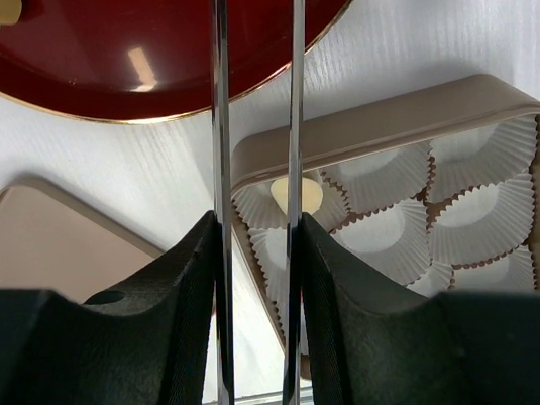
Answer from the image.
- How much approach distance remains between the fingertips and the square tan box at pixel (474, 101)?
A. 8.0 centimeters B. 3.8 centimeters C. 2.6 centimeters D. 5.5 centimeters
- A
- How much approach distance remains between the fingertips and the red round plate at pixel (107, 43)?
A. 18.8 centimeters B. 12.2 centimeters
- B
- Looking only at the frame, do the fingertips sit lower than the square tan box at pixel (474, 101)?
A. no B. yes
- B
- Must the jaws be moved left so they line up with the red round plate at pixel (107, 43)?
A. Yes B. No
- A
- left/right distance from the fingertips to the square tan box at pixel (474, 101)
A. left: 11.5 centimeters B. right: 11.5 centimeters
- B
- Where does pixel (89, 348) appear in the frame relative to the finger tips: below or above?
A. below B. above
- A
